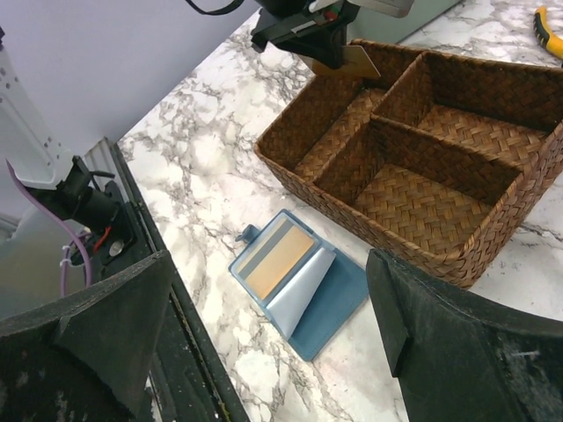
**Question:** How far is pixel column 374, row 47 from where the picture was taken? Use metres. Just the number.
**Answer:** 0.403

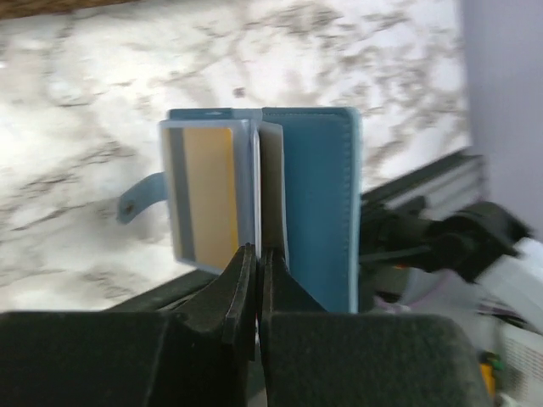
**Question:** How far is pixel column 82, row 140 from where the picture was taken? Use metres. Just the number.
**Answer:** 0.230

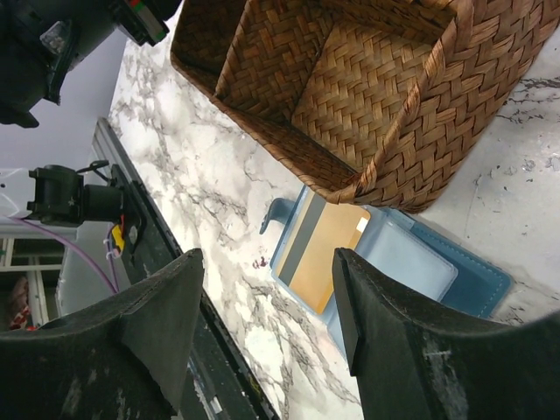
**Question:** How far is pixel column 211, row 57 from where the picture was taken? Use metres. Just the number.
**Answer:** 0.335

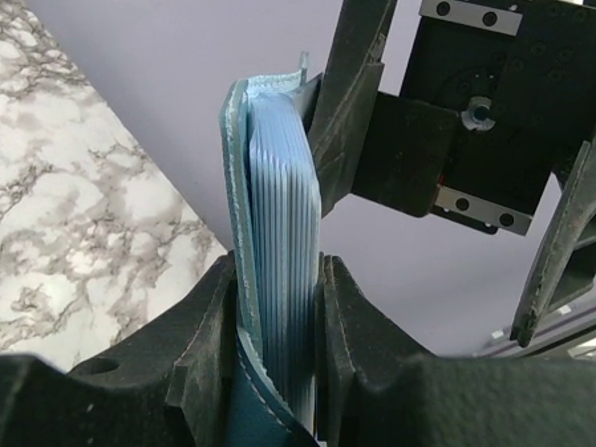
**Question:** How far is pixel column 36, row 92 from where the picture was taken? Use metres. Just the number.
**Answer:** 0.533

